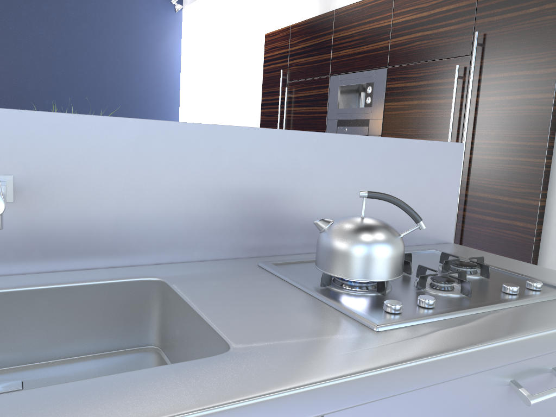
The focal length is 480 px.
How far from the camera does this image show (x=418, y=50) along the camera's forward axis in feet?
11.7

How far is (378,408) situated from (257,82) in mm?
5525

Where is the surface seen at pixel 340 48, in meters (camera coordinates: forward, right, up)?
(4.39, 0.57, 1.46)

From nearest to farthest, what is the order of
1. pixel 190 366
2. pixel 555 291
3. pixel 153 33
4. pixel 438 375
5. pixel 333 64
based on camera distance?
pixel 190 366 → pixel 438 375 → pixel 555 291 → pixel 333 64 → pixel 153 33

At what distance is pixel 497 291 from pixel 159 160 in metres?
0.95

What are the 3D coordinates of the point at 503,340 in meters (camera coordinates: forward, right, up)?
(0.94, 0.44, -0.26)

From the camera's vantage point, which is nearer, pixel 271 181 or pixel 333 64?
pixel 271 181

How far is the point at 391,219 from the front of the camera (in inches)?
67.8

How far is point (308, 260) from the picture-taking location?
1.43 m

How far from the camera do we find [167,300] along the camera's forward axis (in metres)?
1.17

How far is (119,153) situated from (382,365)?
2.72ft

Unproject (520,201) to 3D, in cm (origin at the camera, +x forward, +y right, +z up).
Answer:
(287, 145, 4)

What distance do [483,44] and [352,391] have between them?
116 inches

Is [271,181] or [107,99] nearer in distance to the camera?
[271,181]

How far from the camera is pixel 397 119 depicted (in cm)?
376

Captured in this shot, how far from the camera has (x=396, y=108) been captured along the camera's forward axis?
3.78 meters

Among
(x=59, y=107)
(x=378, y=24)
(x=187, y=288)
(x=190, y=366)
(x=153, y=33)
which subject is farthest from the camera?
(x=153, y=33)

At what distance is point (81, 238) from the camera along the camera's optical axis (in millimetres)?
1218

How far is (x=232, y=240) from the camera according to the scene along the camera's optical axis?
143cm

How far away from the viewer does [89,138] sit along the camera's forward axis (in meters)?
1.19

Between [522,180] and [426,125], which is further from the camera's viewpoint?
[426,125]

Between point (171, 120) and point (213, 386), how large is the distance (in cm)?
737

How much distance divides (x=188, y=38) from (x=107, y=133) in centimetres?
728
